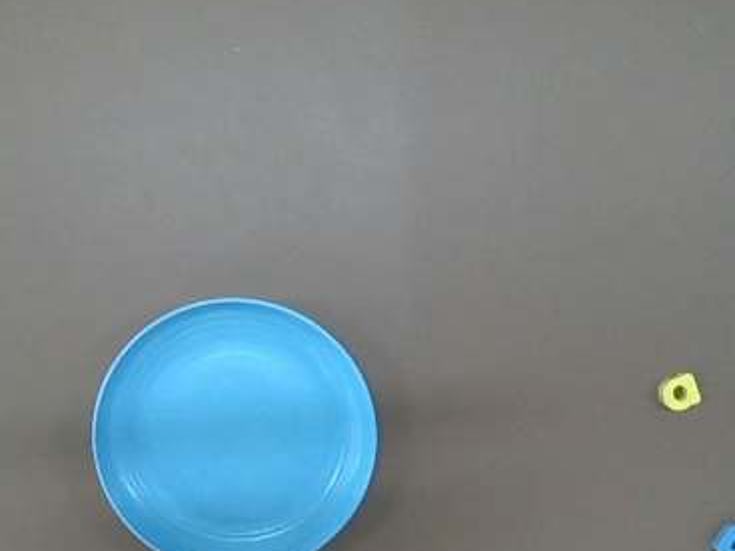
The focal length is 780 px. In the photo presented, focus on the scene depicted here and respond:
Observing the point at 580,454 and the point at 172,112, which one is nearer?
the point at 172,112

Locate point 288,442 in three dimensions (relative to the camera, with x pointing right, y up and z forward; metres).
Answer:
(-0.056, -0.119, 0.540)

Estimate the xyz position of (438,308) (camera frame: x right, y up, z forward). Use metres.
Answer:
(0.049, -0.024, 0.557)

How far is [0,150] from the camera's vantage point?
0.52m

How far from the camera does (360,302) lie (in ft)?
1.81

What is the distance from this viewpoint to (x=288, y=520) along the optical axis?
0.54 meters

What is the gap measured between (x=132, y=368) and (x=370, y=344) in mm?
167

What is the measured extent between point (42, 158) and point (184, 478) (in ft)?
0.80

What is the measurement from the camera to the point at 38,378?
525 millimetres

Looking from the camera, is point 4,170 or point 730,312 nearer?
point 4,170

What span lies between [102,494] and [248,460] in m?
0.11

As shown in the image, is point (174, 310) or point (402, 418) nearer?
point (174, 310)

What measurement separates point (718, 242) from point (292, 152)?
30.6 cm

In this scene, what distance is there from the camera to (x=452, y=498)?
562mm

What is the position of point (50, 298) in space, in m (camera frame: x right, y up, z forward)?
(-0.223, -0.015, 0.525)

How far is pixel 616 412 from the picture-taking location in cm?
57.4

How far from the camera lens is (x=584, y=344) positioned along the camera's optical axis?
57.0 cm

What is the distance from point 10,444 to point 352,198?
301mm

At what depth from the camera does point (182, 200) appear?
21.05 inches

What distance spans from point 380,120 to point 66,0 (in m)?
0.23

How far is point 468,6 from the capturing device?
55.5 centimetres
